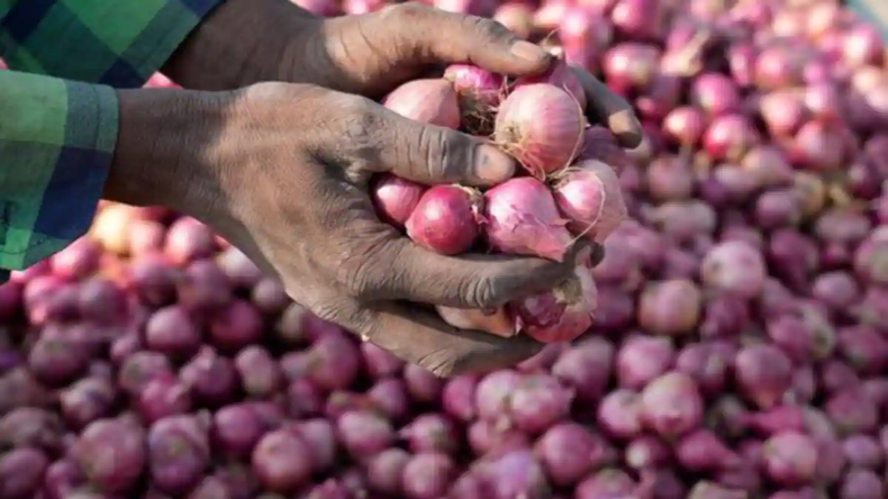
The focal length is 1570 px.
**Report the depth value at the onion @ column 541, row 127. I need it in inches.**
27.9 inches

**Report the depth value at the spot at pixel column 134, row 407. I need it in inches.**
37.7 inches

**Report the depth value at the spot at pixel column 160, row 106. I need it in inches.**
28.5 inches

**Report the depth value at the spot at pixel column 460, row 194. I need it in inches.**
27.5 inches

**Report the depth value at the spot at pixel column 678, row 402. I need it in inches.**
36.5 inches

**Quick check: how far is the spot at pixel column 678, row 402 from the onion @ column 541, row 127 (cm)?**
27.8 centimeters

